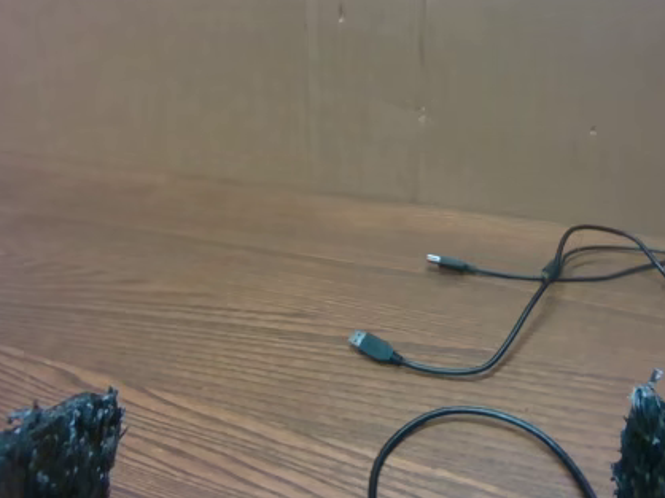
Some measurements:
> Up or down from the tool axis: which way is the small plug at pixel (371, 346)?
The gripper should go down.
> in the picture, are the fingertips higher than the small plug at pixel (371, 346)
No.
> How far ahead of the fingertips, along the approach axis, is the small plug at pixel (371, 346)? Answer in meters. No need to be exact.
Around 0.26 meters forward.
